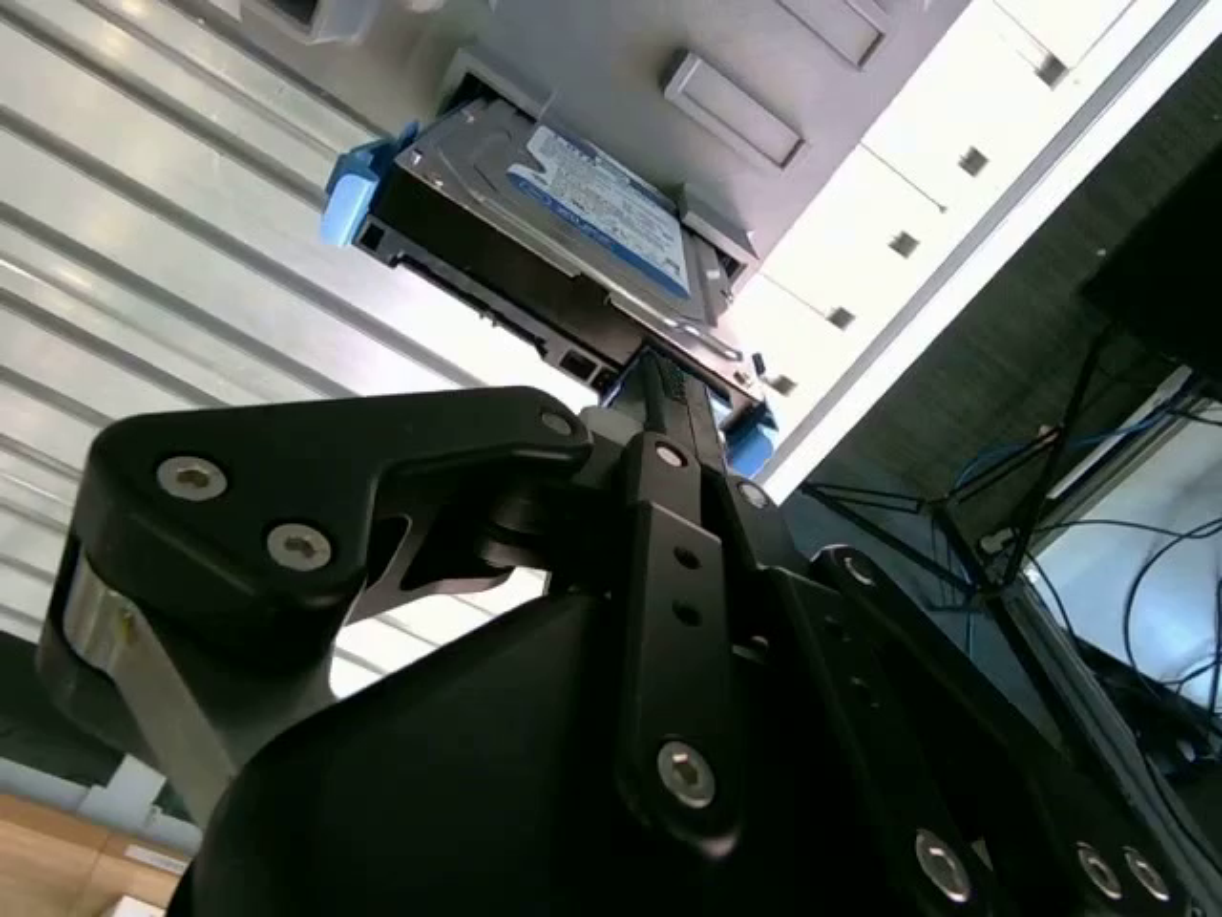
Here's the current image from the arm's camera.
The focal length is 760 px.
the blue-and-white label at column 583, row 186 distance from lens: 22.8 centimeters
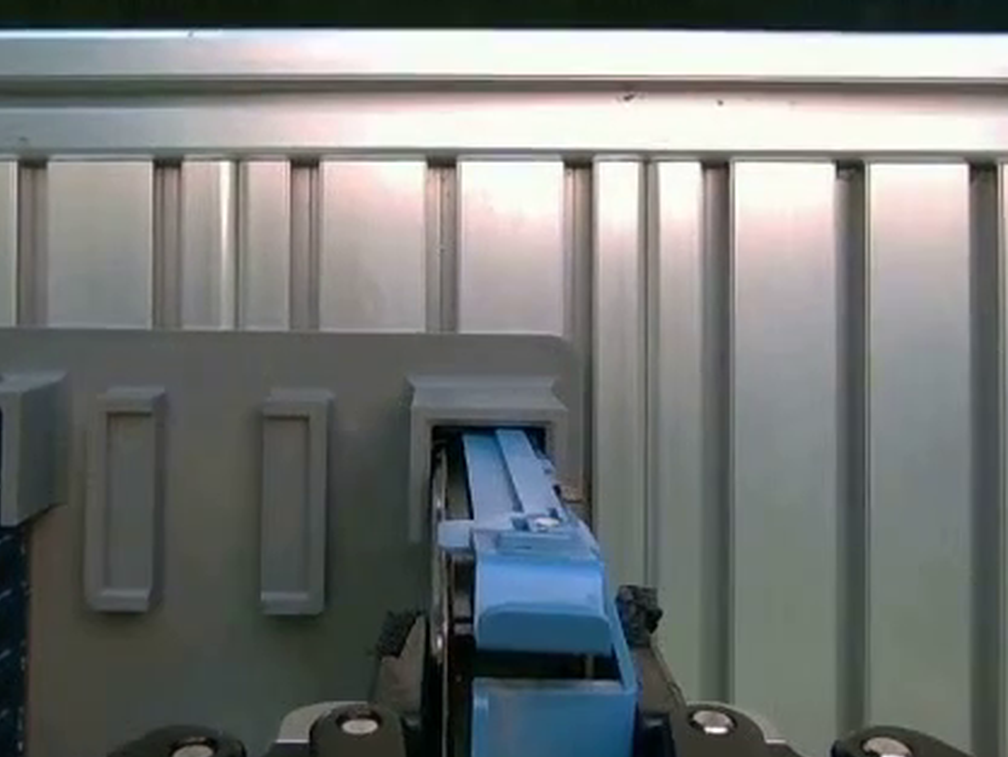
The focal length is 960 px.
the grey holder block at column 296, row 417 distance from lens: 26.0 centimeters
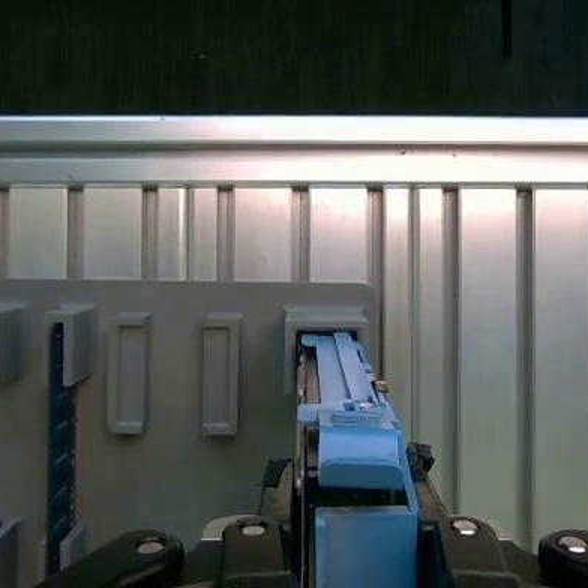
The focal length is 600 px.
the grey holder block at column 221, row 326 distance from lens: 29.4 centimeters
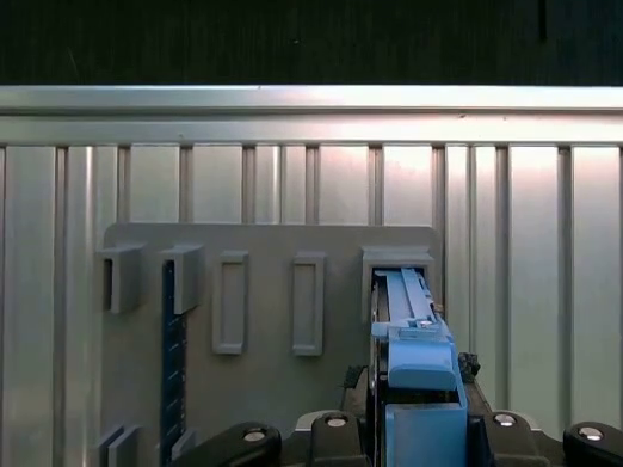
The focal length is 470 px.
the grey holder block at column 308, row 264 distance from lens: 27.9 centimeters
